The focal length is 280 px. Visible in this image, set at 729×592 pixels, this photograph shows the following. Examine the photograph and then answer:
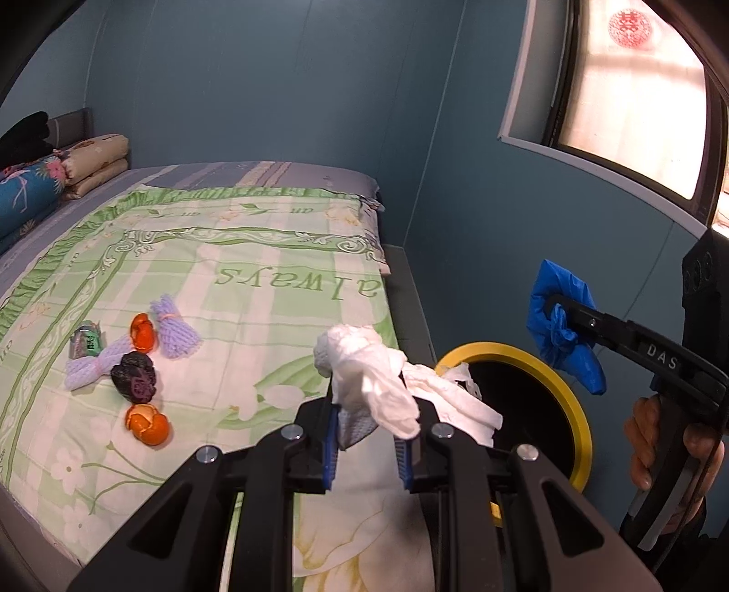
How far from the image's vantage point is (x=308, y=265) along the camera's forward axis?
58.3 cm

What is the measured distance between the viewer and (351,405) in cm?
9.4

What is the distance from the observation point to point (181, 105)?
112.8 centimetres

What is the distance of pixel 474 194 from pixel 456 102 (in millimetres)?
632

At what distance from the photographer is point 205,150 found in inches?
53.46

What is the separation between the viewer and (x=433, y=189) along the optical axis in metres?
1.358

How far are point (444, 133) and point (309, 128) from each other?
2.486ft

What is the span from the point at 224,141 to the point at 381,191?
1051 millimetres

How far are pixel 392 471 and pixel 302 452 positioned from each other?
0.866 feet

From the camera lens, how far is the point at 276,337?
424 mm

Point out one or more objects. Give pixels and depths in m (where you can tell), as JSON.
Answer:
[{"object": "window", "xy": [638, 100]}, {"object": "green quilt", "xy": [255, 255], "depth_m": 0.579}, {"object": "crumpled white tissue", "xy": [365, 364], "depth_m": 0.097}, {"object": "yellow-rimmed bin", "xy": [581, 449], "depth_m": 0.262}, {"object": "small crushed green packet", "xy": [87, 342]}]

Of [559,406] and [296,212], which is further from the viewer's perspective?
[296,212]

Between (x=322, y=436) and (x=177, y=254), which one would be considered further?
(x=177, y=254)

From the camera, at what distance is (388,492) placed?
0.878 feet

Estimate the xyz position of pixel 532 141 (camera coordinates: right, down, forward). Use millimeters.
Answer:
(580, -578, 706)

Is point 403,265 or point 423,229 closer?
point 423,229

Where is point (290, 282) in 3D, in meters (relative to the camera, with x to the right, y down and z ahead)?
(-0.145, -0.053, 0.532)

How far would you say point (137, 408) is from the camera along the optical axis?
0.244 meters
